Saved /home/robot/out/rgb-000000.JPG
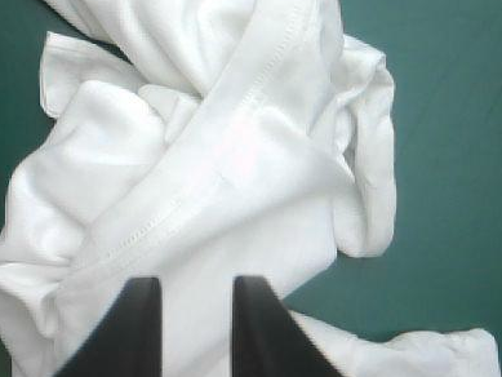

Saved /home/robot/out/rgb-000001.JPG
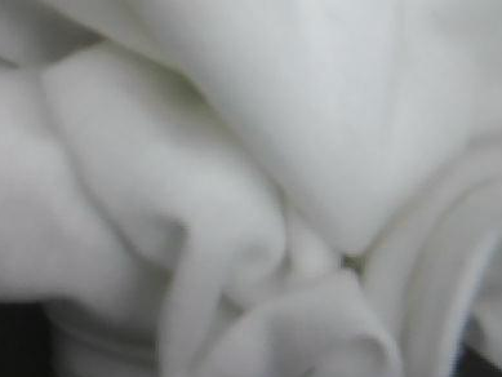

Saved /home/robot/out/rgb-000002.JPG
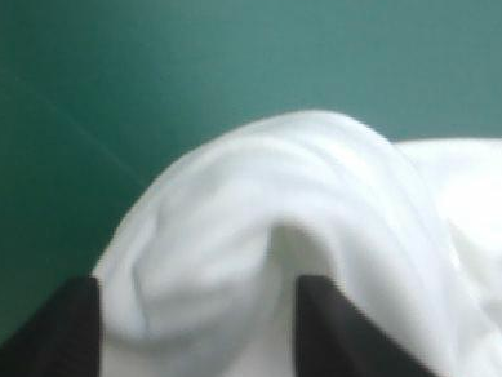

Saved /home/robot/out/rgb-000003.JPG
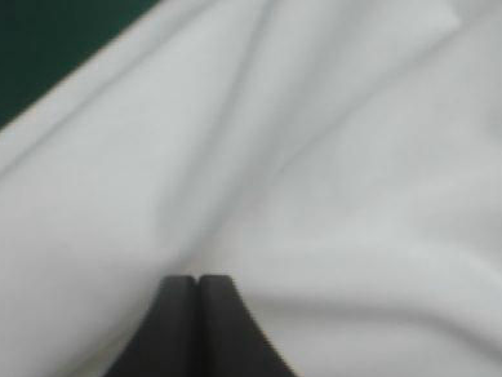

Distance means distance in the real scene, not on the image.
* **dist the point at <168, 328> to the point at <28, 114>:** 9.4 cm.
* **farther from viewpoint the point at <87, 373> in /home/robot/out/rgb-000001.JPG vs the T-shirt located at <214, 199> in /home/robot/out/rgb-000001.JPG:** The point at <87, 373> in /home/robot/out/rgb-000001.JPG.
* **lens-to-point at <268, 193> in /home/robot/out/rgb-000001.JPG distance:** 7.6 cm.
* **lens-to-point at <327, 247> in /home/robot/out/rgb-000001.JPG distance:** 8.0 cm.
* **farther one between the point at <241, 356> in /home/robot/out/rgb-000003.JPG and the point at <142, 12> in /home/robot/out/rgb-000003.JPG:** The point at <142, 12> in /home/robot/out/rgb-000003.JPG.
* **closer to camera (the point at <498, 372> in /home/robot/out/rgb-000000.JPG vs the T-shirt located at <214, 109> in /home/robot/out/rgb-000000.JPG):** The T-shirt located at <214, 109> in /home/robot/out/rgb-000000.JPG.
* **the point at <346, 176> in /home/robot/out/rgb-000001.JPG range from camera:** 7.7 cm.
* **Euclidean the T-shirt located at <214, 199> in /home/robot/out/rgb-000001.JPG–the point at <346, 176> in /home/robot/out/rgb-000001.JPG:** 1.6 cm.
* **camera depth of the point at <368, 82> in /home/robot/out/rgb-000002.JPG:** 22.1 cm.
